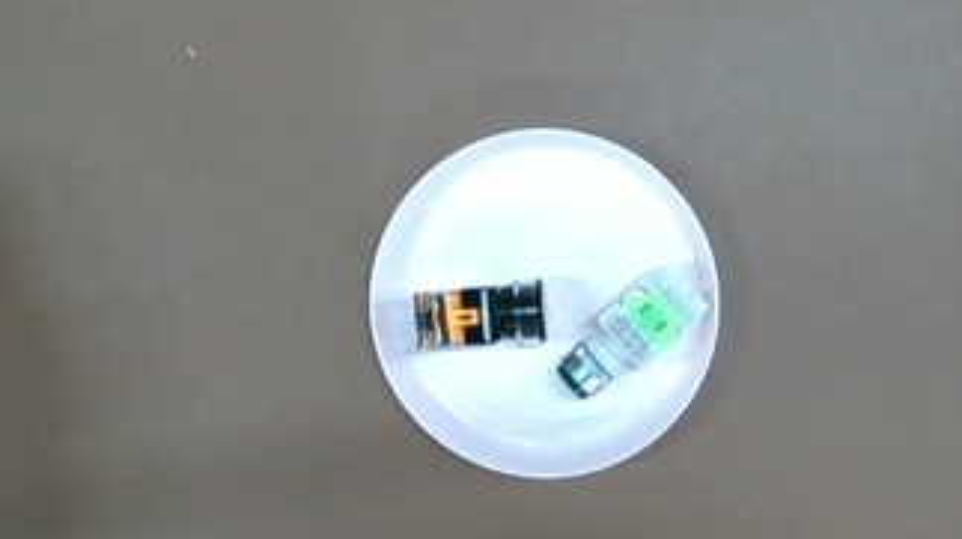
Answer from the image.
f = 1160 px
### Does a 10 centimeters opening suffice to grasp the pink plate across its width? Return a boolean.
false

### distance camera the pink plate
61.9 centimeters

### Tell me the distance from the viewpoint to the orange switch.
60.5 centimeters

